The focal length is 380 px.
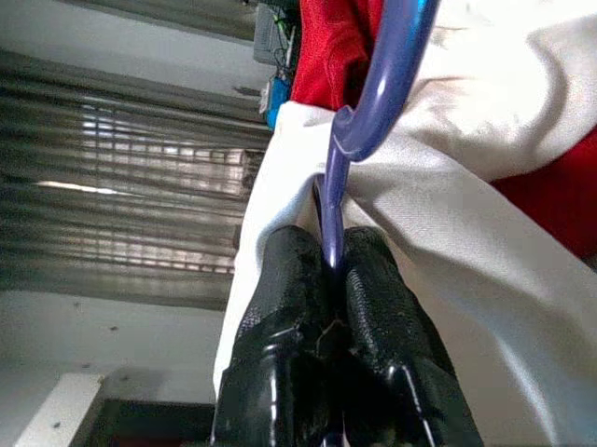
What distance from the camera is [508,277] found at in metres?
0.10

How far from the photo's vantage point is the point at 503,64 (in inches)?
5.99

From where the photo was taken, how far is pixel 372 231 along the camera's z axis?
86 millimetres

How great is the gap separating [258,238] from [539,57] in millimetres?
131

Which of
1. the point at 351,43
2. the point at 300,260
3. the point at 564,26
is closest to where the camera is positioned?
the point at 300,260

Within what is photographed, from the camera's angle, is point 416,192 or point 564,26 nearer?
point 416,192

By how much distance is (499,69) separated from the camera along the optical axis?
153 millimetres

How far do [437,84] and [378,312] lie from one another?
14.2 cm

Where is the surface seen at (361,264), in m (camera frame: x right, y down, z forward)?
(0.012, 0.008, 0.074)

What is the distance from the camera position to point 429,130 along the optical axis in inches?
5.81

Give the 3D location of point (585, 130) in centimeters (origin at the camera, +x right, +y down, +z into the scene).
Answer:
(11.4, -3.7, 15.0)

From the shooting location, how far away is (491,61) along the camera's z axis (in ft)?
0.51

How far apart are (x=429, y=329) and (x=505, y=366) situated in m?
0.05

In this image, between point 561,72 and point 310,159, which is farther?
point 561,72

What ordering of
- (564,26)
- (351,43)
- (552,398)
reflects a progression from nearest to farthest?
(552,398) < (564,26) < (351,43)

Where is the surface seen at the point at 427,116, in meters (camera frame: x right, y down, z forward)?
(0.052, -0.043, 0.153)

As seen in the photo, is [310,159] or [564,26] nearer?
[310,159]

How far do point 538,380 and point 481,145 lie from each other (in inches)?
3.40

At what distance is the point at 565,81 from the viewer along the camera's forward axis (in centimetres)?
14.2

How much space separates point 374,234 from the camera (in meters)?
0.09

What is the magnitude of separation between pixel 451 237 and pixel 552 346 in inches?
1.43

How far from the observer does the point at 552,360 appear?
95mm

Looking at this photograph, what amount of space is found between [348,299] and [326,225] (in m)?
0.02
